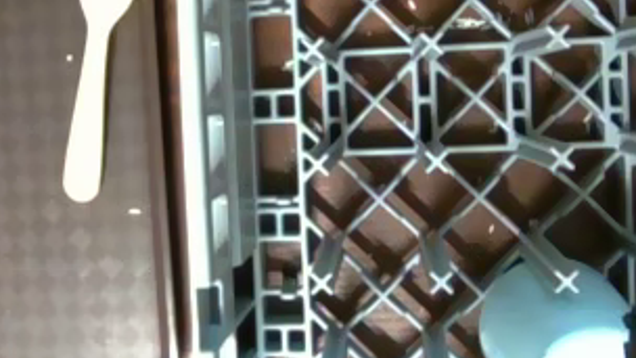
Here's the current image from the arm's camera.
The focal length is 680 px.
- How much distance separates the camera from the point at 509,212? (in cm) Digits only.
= 38.9
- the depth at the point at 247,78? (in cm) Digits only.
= 37.7
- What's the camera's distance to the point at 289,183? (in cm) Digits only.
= 39.4
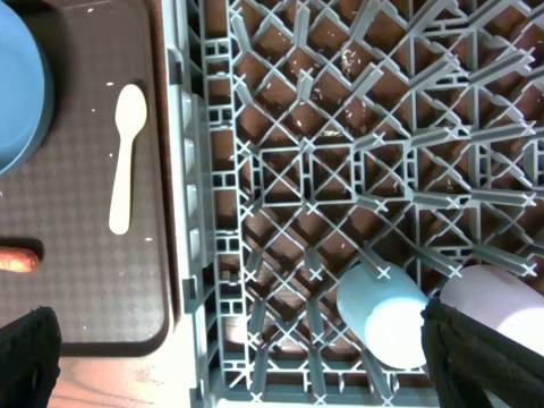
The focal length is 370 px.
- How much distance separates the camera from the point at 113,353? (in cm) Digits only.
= 40.6
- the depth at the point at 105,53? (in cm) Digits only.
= 38.3
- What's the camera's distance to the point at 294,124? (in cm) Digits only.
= 38.2
